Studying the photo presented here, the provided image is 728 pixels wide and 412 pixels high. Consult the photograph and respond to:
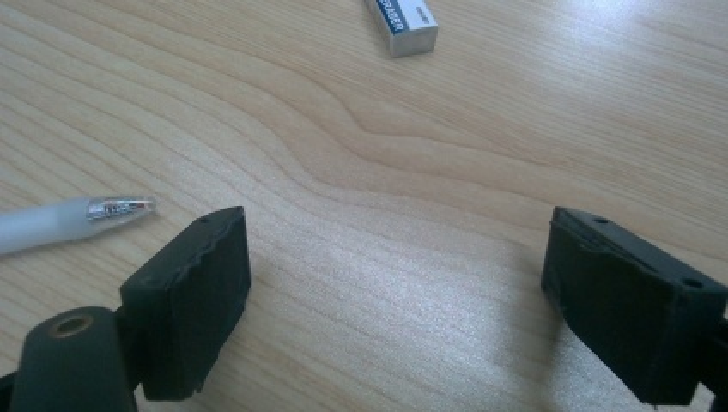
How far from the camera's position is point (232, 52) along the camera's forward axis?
0.485ft

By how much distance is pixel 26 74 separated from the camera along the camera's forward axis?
143 mm

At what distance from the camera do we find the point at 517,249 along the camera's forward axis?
4.24 inches

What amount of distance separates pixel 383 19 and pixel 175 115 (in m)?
0.085

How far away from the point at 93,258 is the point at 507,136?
13.4 centimetres

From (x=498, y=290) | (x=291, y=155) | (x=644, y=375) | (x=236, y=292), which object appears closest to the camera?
(x=644, y=375)

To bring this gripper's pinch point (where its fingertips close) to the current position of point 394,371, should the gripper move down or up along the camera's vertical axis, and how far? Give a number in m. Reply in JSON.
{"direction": "down", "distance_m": 0.035}

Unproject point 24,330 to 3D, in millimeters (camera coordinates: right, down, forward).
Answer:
(-88, 33, 97)

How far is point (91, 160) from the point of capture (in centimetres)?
12.3

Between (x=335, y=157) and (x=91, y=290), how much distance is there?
79mm

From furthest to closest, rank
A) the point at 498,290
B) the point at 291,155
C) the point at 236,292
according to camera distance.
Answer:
the point at 291,155 → the point at 498,290 → the point at 236,292

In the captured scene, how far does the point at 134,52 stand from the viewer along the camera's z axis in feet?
0.487

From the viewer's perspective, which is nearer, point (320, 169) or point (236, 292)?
point (236, 292)

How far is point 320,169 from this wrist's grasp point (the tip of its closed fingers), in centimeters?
3.0

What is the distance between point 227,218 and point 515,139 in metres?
0.096

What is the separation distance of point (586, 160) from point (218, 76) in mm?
134

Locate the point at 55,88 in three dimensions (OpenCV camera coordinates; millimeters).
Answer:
(-116, -44, 139)

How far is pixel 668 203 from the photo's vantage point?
115 millimetres

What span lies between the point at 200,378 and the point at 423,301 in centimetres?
5.7

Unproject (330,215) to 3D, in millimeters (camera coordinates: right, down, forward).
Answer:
(-10, 3, 113)

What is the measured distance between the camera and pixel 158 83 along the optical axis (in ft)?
0.460

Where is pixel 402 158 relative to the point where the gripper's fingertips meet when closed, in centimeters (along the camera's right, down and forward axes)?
(0.4, -2.2, 1.0)

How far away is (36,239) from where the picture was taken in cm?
10.4

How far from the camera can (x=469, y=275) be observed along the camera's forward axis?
0.342 ft

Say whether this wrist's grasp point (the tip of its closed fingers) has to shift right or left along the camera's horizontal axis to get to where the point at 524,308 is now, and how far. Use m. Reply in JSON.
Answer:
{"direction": "right", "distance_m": 0.035}

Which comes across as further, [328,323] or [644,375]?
[328,323]
